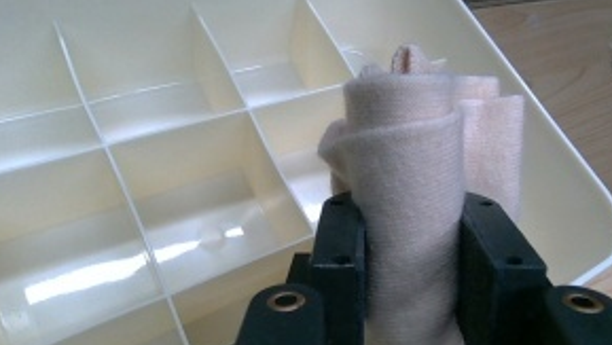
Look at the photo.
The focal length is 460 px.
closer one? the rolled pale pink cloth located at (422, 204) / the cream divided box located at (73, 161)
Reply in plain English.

That would be the rolled pale pink cloth.

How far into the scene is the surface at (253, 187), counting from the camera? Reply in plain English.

Depth: 9.2 inches.

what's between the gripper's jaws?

a rolled-up cloth

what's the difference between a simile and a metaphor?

A simile compares things using words such as "like" or "as", while a metaphor says one thing is another.

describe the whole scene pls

A cream plastic box split into compartments fills most of the view, and the compartments in sight look empty. In front of it, a black two-jaw gripper holds a rolled pale pink cloth upright. A brown wood-look surface shows at the right edge.

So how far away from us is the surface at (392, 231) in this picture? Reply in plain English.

3.4 inches, roughly.

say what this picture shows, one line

A black gripper holds a rolled pale pink cloth over a cream divided box.

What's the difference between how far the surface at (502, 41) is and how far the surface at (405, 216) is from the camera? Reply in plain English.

Around 10.1 inches, I think.

